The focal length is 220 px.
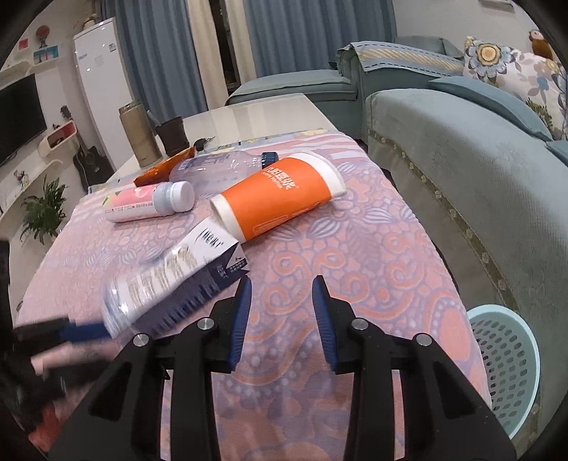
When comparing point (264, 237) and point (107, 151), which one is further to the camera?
point (107, 151)

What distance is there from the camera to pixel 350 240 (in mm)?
192

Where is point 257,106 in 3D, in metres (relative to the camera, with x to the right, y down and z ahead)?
(-0.105, -0.493, 0.763)

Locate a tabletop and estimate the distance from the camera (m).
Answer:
(373, 248), 0.180 m

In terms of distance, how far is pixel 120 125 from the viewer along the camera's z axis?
1.476 meters

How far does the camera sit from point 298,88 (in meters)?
0.968

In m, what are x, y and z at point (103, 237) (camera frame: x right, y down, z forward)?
(-0.298, 0.011, 0.272)

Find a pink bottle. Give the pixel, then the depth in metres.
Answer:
(149, 200), 0.248 metres

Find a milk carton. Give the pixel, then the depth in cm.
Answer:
(185, 277), 14.9 cm

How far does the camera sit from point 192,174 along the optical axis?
10.66 inches

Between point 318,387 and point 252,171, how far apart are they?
0.804ft

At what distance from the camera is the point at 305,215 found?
0.226 m

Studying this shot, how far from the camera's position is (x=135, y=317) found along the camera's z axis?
128 mm

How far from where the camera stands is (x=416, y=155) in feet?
1.965

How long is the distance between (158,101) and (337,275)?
2.494 meters

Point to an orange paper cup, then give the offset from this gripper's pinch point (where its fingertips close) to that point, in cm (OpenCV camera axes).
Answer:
(280, 198), offset (-0.4, -6.5, 6.1)

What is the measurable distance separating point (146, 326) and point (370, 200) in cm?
24.7

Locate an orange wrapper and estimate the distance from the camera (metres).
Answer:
(163,166), 0.281 metres

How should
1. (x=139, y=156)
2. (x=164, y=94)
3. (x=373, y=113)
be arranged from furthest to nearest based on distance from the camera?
(x=164, y=94) > (x=373, y=113) > (x=139, y=156)

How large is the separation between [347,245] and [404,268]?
55mm

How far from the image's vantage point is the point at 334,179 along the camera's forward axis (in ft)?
0.652

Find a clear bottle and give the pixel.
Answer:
(220, 164)

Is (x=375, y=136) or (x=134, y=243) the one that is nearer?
(x=134, y=243)
